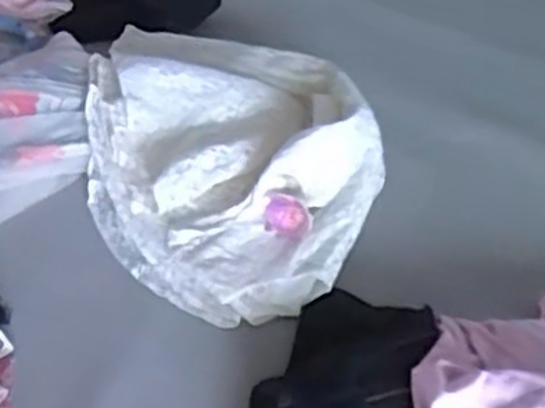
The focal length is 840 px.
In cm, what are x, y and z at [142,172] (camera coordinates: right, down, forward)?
(-16.1, -3.8, 102.4)

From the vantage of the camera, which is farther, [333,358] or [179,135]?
[179,135]

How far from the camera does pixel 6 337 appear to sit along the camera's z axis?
88.4 cm

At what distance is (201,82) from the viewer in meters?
1.073

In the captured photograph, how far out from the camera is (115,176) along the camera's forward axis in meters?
1.013

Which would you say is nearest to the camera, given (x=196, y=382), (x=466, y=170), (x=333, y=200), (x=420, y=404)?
(x=420, y=404)

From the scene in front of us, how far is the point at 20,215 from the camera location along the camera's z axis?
3.248ft

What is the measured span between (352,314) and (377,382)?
11.8 cm

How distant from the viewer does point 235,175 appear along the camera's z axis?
3.321ft

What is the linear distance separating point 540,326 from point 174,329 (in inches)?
14.71

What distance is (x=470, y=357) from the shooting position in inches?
34.02

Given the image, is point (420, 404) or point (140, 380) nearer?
point (420, 404)

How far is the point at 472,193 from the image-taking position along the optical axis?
1.125 metres

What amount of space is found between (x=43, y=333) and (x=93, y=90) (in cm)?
31.4

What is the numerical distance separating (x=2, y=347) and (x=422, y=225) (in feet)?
1.767

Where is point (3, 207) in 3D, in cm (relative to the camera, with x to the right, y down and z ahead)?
(-32.2, 0.5, 98.3)

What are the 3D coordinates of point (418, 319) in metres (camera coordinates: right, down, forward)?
(0.146, 0.116, 0.904)

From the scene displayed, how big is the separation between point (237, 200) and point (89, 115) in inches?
8.66

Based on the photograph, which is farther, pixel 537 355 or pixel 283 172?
pixel 283 172

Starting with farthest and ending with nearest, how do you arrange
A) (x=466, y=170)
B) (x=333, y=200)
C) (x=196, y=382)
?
(x=466, y=170), (x=333, y=200), (x=196, y=382)

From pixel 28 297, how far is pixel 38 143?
0.640 feet

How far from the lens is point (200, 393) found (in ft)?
2.892

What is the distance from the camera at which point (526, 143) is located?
1.177 m
